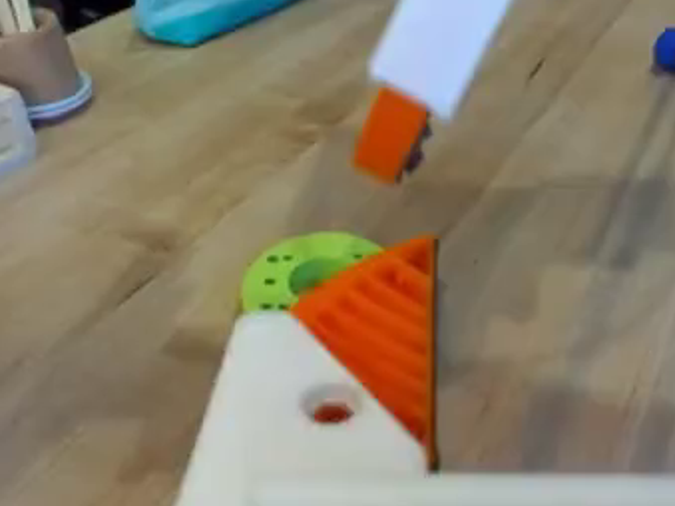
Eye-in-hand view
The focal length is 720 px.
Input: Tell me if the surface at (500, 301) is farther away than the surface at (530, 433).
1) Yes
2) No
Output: 1
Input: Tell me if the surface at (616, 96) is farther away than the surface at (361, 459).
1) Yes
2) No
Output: 1
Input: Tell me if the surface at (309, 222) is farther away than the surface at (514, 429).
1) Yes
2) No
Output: 1
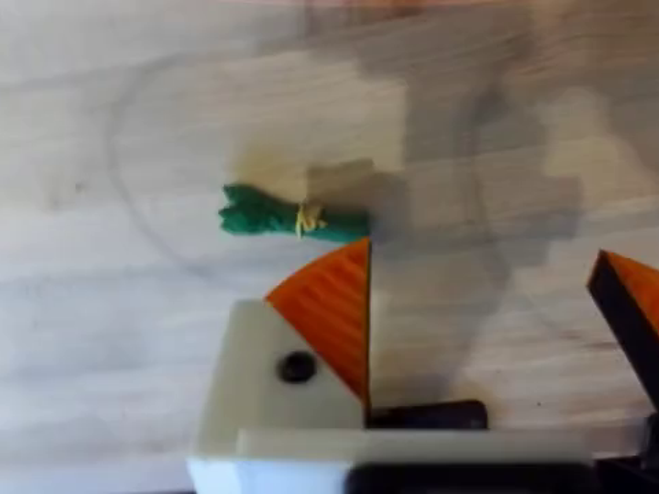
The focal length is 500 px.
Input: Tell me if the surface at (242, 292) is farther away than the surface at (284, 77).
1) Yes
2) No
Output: 1
